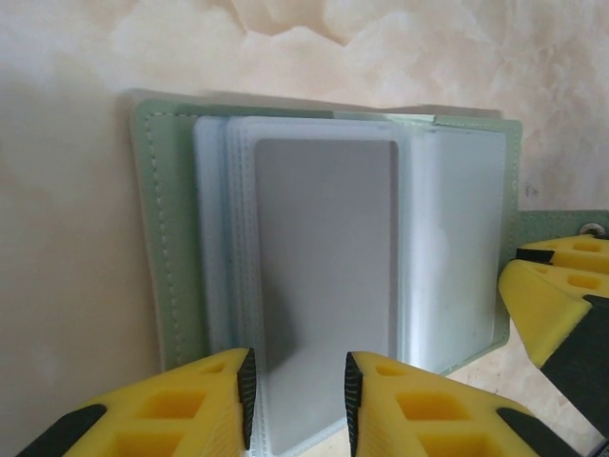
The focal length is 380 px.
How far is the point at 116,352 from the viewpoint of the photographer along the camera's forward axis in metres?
0.09

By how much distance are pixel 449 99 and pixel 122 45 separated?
0.12 metres

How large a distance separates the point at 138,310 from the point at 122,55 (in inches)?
2.32

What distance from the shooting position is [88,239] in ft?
0.27

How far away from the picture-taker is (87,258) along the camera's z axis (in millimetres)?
83

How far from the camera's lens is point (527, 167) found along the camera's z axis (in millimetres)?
189

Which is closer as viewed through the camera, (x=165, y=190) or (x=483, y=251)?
(x=165, y=190)

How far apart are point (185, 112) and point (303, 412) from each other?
90 mm

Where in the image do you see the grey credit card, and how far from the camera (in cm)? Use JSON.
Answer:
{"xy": [324, 276], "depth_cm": 11.0}

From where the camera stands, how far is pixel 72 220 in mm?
81

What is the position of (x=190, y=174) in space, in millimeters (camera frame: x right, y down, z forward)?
(-26, -14, 91)

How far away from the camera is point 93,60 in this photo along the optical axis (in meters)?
0.08

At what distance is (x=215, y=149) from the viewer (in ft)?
0.29

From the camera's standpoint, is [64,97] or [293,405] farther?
[293,405]

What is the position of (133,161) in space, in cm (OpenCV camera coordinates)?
(-3.8, -1.6, 8.6)

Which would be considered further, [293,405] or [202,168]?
[293,405]

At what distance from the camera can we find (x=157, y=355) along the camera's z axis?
95mm
